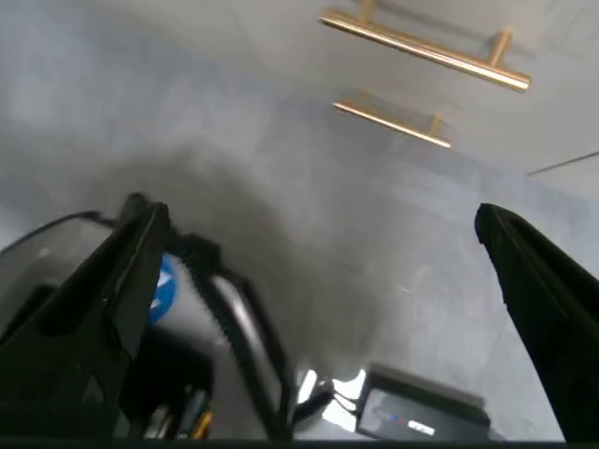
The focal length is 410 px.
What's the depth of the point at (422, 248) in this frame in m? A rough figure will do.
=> I'd estimate 0.71 m.
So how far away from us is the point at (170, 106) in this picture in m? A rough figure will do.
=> Around 0.73 m.
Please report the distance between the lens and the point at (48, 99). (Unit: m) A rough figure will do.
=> Close to 0.77 m.
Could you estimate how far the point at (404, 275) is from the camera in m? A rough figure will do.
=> About 0.72 m.
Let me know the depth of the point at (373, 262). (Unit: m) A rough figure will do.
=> The camera is 0.73 m from the point at (373, 262).
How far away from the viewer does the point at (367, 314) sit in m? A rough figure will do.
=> I'd estimate 0.74 m.
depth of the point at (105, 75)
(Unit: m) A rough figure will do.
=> The depth is 0.73 m.
